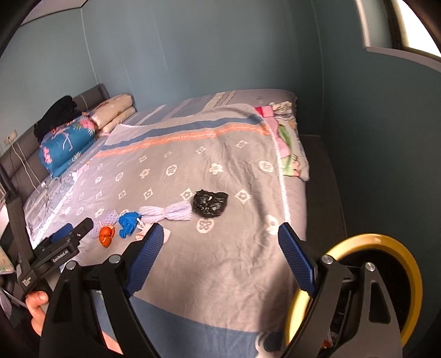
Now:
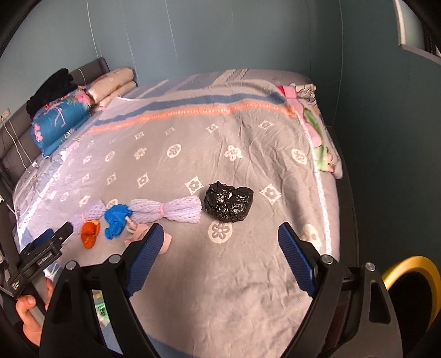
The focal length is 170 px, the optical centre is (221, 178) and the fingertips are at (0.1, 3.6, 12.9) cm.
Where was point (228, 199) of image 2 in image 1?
[208, 200]
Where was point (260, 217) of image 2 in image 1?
[234, 213]
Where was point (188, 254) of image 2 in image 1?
[182, 242]
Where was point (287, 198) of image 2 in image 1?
[255, 198]
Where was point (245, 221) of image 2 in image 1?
[222, 216]
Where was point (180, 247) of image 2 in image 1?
[176, 238]
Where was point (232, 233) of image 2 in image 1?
[213, 225]
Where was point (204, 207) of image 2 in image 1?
[193, 208]
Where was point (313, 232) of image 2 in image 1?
[272, 220]
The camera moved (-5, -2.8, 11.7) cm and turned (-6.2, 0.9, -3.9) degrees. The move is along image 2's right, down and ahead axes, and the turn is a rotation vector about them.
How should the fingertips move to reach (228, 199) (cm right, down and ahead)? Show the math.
Match in image 1: (208, 200)
Lens distortion: small
Without the rotation = (208, 200) rotated by (6.2, -0.9, 3.9) degrees = (205, 180)
Disparity in x = 205 - 228 = -23 px
Pixels from centre = 205 - 221 = -16 px
Depth = (focal length * move right - pixels from centre * move ahead) / disparity = (170 * (-5) - (-16) * 11.7) / (-23) = (-850 - (-187.2)) / (-23) = -662.8 / (-23) = 28.8 cm
Right of the camera = (x - centre x) * depth / focal length = (228 - 221) * 28.8 / 170 = 1.2 cm
Down from the camera = (y - centre y) * depth / focal length = (199 - 178) * 28.8 / 170 = 3.6 cm
Offset = (right, down, depth) - fingertips = (1.2, 3.6, 28.8) - (0.1, 3.6, 12.9) = (1.1, 0.0, 15.9) cm
Between the fingers? no
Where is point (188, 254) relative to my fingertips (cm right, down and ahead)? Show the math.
Match in image 1: (182, 242)
Lens distortion: small
Without the rotation = (182, 242) rotated by (6.2, -0.9, 3.9) degrees = (177, 219)
Disparity in y = 219 - 254 = -35 px
Pixels from centre = 219 - 178 = 41 px
Depth = (focal length * move down - pixels from centre * move ahead) / disparity = (170 * (-2.8) - 41 * 11.7) / (-35) = (-476 - 479.7) / (-35) = -955.7 / (-35) = 27.3 cm
Right of the camera ~ -5.9 cm
Down from the camera ~ 13.2 cm
Offset = (right, down, depth) - fingertips = (-5.9, 13.2, 27.3) - (0.1, 3.6, 12.9) = (-6.0, 9.6, 14.4) cm
Between the fingers? no
